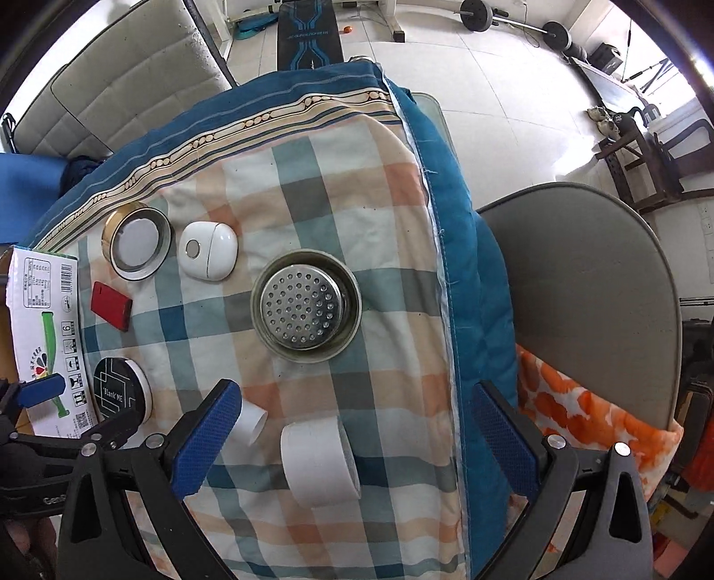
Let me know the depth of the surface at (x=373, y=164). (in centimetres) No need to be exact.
18

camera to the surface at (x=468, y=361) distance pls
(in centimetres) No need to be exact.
19

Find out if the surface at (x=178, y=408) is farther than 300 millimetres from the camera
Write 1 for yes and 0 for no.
0

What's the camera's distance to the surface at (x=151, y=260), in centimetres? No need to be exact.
21

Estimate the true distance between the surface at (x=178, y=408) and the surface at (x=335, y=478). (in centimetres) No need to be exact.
17

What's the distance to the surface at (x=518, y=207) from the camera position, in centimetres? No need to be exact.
20

